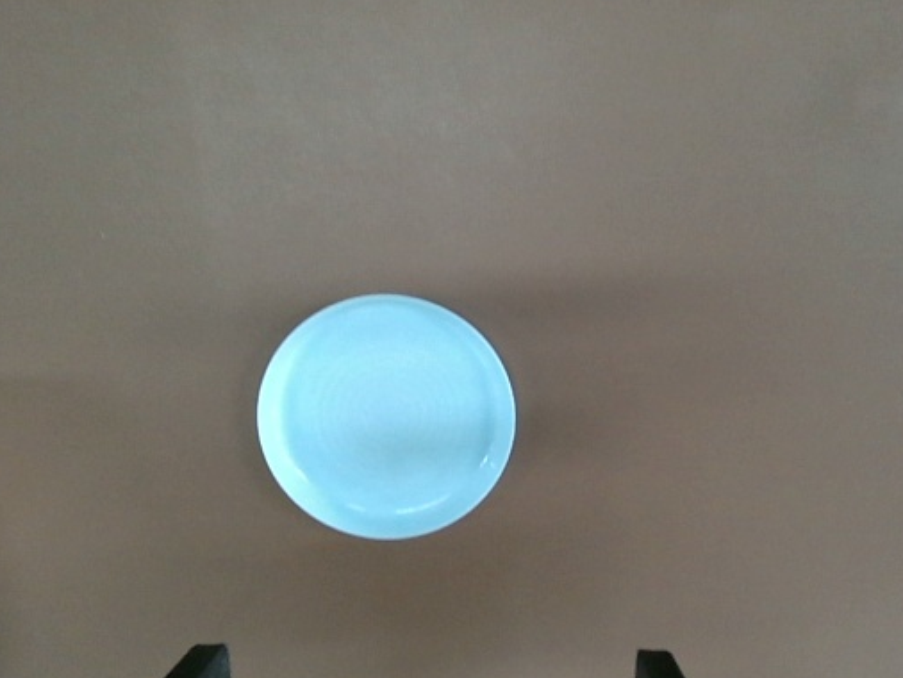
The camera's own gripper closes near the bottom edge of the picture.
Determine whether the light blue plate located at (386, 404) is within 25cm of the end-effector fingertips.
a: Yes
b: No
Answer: b
